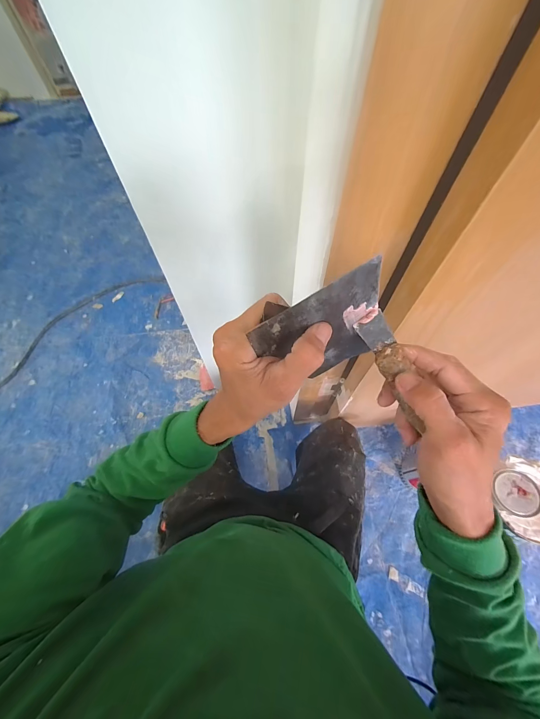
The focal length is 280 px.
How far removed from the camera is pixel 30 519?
0.873 feet

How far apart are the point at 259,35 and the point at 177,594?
53.7 centimetres

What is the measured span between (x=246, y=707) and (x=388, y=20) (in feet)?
1.45

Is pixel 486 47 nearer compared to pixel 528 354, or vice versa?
pixel 486 47

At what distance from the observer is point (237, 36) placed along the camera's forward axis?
0.28m

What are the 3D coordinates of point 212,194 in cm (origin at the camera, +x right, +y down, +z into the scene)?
(-8.4, -24.0, 40.9)

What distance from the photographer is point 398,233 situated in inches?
12.79

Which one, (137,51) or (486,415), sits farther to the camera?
(137,51)

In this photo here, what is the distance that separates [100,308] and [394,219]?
1.22 m

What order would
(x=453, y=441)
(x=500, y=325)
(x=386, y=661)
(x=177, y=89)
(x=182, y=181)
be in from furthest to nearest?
(x=500, y=325)
(x=182, y=181)
(x=177, y=89)
(x=386, y=661)
(x=453, y=441)

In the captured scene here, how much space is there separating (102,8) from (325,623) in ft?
2.01

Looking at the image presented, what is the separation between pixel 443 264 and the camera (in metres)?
0.30

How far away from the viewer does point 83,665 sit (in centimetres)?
16.4

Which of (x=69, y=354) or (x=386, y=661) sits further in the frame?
(x=69, y=354)

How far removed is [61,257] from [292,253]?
137.0cm

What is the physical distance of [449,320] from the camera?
402mm

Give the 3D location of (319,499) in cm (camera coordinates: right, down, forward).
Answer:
(10.3, 29.0, 58.4)

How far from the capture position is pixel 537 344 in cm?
52.6

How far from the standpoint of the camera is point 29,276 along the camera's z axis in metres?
1.26

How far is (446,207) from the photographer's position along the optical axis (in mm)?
284

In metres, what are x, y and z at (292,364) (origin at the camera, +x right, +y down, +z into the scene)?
(0.016, 0.004, 0.200)

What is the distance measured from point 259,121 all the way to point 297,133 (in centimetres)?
4.8

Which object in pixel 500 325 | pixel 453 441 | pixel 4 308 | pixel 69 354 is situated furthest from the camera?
pixel 4 308
